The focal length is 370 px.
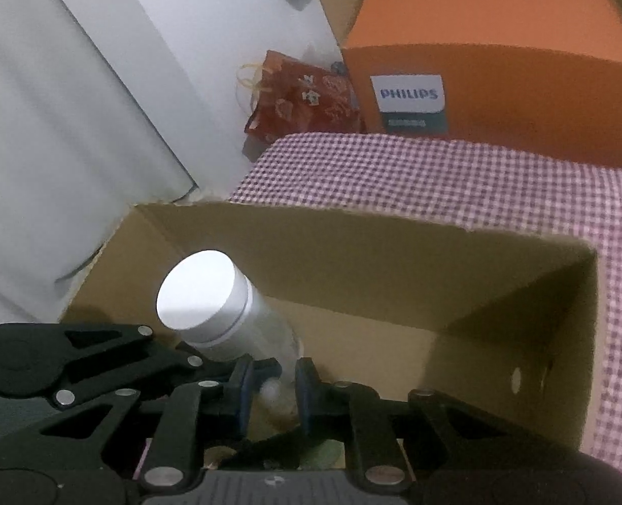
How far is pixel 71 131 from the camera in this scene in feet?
2.88

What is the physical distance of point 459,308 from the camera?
0.674 feet

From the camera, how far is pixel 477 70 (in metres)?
0.39

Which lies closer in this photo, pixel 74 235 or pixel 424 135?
pixel 424 135

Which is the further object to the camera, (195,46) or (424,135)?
(195,46)

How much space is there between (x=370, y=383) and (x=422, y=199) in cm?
16.5

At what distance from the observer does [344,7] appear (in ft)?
1.44

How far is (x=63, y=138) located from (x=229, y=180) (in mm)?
524

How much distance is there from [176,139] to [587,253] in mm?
1122

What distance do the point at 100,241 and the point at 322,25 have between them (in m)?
1.03

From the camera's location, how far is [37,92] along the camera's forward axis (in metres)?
0.75

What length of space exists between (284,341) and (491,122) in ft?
1.28

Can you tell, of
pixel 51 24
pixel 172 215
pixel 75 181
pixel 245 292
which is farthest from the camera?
pixel 75 181

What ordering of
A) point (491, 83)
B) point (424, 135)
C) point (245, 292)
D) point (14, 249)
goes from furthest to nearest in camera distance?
point (14, 249) → point (424, 135) → point (491, 83) → point (245, 292)

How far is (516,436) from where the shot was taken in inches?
2.46

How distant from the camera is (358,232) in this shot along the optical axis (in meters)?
0.19

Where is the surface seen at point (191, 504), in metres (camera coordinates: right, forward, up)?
(-0.017, 0.044, -0.037)

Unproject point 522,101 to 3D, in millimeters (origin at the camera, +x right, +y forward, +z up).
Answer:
(261, 387, 187)

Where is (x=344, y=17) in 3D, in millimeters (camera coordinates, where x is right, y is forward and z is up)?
(51, 439, 316)

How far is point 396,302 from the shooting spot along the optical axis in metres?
0.23

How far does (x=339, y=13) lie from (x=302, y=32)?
861mm

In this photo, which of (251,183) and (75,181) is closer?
(251,183)

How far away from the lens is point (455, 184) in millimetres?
314
